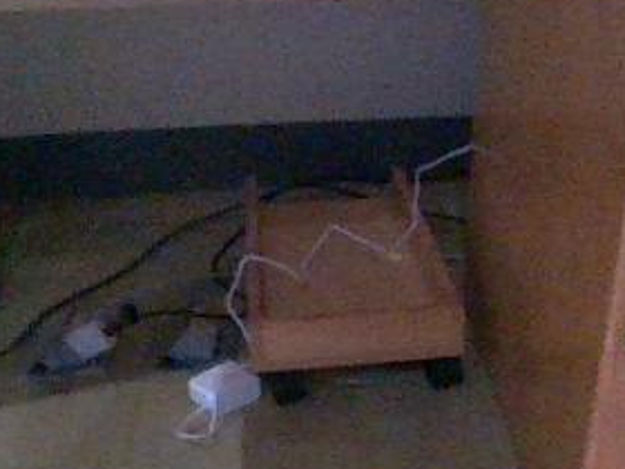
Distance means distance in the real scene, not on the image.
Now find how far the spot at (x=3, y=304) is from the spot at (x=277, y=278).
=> 0.424m
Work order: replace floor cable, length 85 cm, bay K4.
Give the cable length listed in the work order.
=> 85 cm
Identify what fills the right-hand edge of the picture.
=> It is an upright brown wooden panel, like the side of a piece of furniture.
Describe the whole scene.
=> A dim, grainy view shows a low wooden stand on dark casters on the floor, with a thin white cable draped over it. Dark cables, plug-like pieces and a small white block lie on the floor to its left. A pale wall with a dark strip along its base is behind, and a wooden panel stands on the right.
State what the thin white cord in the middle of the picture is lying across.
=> The thin white cord is lying across a low wooden stand.
